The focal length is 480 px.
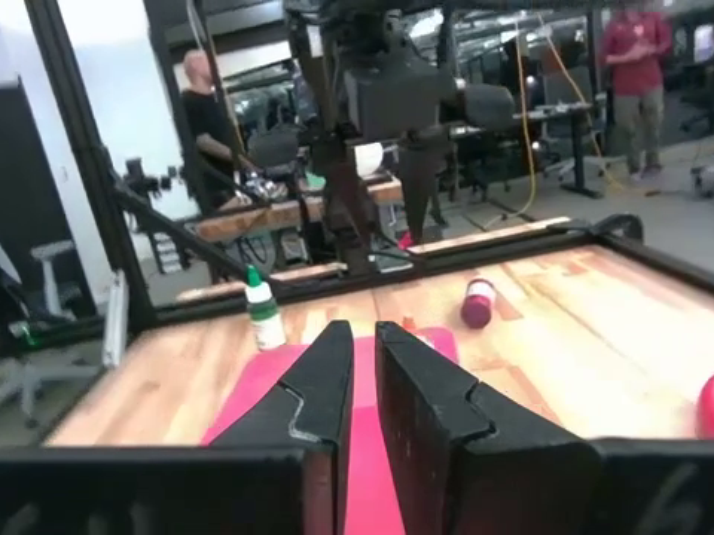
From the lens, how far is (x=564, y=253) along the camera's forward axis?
755 mm

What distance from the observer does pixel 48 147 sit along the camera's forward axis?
3039mm

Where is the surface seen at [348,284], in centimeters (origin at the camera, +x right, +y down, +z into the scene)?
(-1.4, 2.7, 76.8)

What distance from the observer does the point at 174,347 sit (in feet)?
2.270

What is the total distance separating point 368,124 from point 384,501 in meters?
0.253

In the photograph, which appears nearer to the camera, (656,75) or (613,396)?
(613,396)

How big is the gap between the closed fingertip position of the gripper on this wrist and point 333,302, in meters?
0.639

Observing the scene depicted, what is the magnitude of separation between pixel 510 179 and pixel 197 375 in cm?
462.7

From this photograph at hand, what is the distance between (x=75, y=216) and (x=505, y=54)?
12.781 feet

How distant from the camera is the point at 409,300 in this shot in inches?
27.07

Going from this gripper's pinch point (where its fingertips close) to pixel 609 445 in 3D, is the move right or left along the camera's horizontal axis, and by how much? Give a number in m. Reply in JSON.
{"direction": "right", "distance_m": 0.016}

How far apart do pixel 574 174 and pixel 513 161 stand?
1.992ft

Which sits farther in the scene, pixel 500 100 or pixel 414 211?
pixel 414 211

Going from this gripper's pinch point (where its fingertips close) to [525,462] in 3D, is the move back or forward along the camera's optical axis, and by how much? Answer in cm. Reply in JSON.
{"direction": "back", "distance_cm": 6.2}

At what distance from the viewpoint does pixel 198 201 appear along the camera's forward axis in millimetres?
2204

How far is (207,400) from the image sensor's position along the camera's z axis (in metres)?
0.518

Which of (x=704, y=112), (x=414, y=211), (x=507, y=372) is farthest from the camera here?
(x=704, y=112)

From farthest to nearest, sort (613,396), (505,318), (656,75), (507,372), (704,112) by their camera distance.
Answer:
(704,112)
(656,75)
(505,318)
(507,372)
(613,396)

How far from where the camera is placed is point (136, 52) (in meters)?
3.353

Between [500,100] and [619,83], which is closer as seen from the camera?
[500,100]

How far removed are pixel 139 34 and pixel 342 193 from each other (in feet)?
12.281

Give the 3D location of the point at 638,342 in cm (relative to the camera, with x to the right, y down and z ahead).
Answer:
(26.9, 7.2, 48.0)

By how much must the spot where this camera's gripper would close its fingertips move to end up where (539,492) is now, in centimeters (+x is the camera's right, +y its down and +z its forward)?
(1.4, 0.3, -6.5)

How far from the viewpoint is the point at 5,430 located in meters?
2.386

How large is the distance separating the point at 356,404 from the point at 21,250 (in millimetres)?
3242

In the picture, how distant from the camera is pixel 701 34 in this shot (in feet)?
12.972

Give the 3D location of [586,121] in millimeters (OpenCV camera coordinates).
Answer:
(2147, -1376, 4661)
